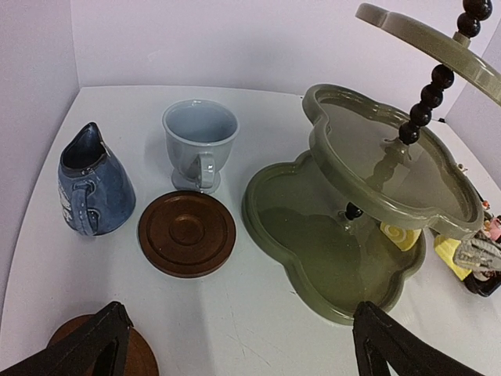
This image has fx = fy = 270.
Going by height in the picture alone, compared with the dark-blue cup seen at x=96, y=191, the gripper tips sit lower.
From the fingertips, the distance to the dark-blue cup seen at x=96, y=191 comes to 20.7 centimetres.
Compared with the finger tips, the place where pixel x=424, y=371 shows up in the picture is lower.
